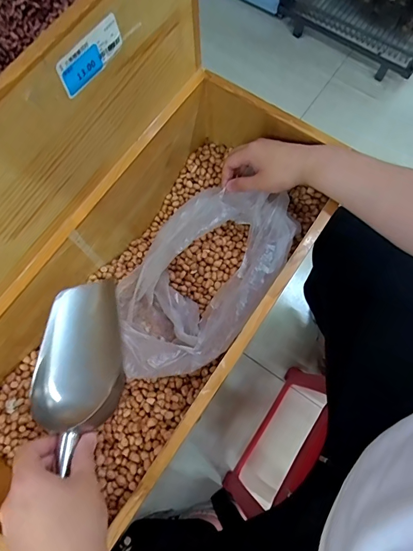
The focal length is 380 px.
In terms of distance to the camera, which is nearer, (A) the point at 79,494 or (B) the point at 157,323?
(A) the point at 79,494

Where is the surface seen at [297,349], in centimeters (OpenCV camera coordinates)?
(25.5, 20.7, 107.7)

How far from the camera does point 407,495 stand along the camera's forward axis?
0.996ft

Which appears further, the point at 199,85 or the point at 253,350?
the point at 253,350

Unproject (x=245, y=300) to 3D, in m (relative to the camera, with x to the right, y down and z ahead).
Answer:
(0.050, 0.031, 0.491)

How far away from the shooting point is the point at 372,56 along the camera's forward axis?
4.380 feet

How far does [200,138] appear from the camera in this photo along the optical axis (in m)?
0.679

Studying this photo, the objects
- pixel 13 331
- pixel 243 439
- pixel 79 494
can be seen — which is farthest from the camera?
pixel 243 439

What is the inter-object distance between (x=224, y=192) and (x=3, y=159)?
30.0cm

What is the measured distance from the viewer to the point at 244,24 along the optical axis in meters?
1.437

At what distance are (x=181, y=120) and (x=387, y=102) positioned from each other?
1.094 m

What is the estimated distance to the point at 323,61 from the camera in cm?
137.6

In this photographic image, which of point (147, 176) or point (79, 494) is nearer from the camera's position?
point (79, 494)

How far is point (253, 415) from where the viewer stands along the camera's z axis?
1.051m

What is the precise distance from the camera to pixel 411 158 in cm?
140.3

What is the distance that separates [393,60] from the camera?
1.308m

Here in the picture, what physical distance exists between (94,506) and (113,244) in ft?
1.237

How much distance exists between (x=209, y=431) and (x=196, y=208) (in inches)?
27.78

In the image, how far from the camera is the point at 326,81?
136.8cm

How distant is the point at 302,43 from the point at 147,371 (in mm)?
1393

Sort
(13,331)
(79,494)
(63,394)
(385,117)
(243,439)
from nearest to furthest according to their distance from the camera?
(79,494) < (63,394) < (13,331) < (243,439) < (385,117)

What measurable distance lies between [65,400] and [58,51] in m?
0.343

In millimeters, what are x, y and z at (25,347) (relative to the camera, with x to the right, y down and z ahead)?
(-268, 106, 566)
